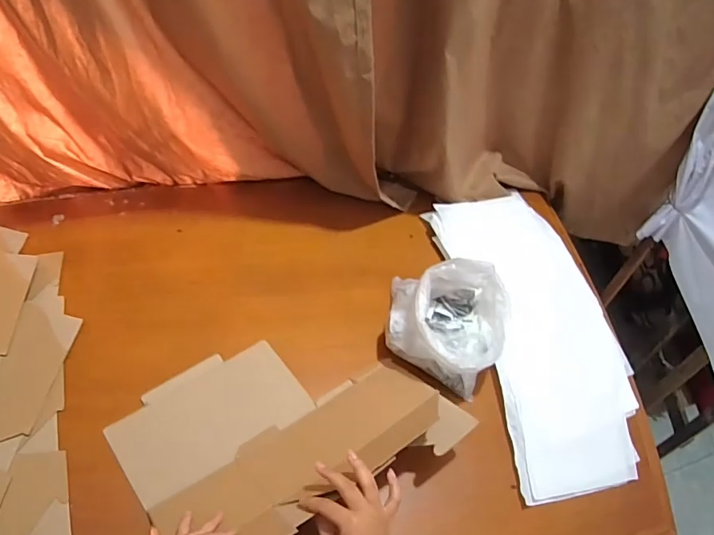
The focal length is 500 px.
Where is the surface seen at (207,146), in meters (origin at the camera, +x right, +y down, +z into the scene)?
(-0.240, -0.203, 0.773)

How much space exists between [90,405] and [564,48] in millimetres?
969

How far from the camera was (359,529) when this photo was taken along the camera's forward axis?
1.431 feet

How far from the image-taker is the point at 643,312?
1787 mm

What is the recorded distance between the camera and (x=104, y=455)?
547mm

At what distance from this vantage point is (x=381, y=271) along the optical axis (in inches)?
32.44

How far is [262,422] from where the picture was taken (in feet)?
2.037

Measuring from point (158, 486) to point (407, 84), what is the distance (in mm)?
710

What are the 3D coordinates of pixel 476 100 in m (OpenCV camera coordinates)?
(0.224, -0.294, 0.831)

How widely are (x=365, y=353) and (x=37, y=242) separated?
1.951 ft

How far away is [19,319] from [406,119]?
72.0cm

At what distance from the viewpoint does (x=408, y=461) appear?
1.968 feet

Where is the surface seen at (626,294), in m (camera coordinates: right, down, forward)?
(1.189, 0.089, 1.914)

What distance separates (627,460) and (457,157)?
57.8 centimetres

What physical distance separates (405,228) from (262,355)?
0.358 meters

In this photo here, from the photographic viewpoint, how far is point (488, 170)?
960mm

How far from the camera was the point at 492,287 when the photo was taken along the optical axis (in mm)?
699

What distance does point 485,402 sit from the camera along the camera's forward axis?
68.0cm
